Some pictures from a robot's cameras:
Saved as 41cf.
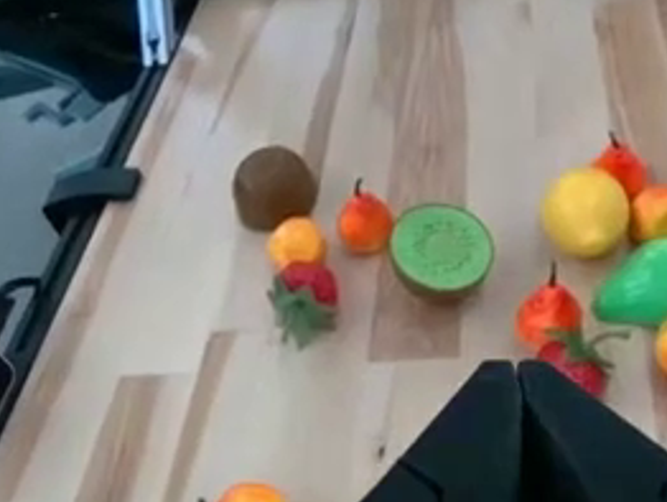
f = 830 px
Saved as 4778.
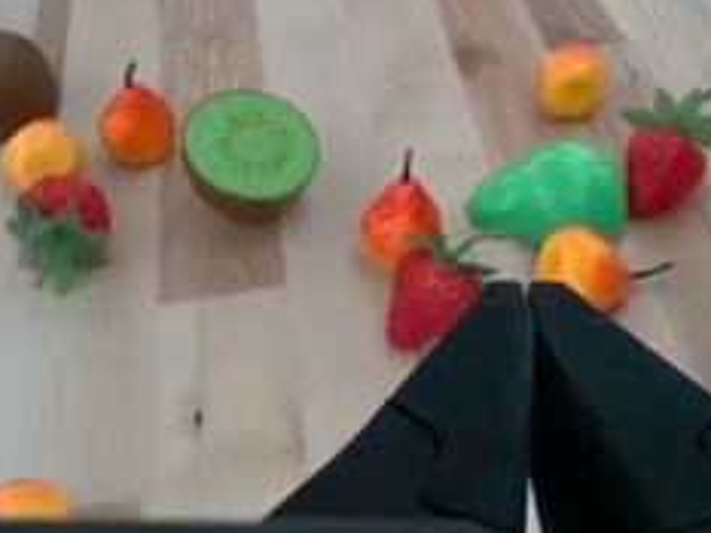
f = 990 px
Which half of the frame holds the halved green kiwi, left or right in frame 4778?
Left
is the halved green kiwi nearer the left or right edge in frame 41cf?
Right
